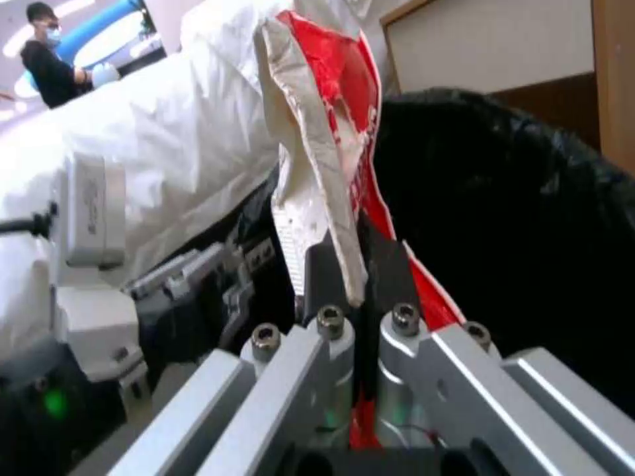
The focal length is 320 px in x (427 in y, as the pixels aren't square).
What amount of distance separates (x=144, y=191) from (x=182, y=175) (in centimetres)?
6.4

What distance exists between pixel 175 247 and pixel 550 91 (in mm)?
663

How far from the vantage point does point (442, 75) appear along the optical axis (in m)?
0.628

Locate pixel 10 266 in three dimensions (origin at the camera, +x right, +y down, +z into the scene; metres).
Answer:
(-0.433, 0.030, 0.448)

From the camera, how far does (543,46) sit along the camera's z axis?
18.65 inches

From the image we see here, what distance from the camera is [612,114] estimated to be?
46.2 cm

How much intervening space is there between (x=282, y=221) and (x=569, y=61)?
518 millimetres

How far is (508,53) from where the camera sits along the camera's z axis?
51.6 centimetres

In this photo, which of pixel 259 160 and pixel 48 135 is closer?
pixel 48 135

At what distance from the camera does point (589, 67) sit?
0.444 m

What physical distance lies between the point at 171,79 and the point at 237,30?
131 millimetres

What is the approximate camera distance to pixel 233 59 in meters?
0.565

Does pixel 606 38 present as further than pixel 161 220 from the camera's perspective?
No

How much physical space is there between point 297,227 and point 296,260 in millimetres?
12

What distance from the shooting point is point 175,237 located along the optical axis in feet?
1.934

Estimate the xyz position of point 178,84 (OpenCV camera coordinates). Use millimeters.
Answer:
(-246, -202, 561)

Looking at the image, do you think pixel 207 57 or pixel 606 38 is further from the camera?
pixel 207 57

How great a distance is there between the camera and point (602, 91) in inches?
17.62

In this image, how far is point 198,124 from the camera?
22.55 inches

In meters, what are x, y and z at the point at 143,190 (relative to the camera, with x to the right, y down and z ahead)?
(-0.293, -0.061, 0.535)

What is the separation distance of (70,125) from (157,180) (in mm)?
136
